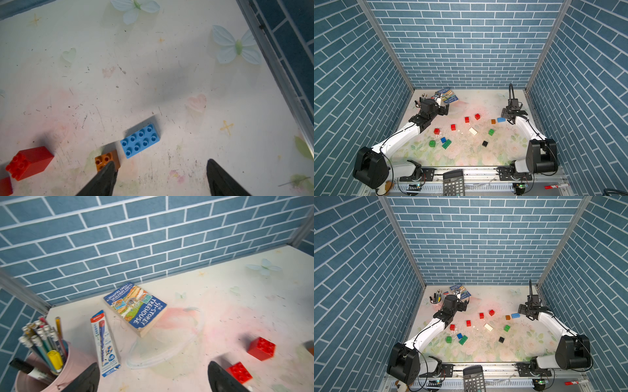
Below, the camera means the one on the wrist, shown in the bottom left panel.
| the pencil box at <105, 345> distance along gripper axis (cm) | 17.0 |
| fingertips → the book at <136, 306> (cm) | 28.4 |
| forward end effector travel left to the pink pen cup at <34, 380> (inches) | 2.6 |
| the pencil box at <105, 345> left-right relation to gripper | left |
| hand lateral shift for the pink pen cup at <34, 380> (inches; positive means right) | -9.5 |
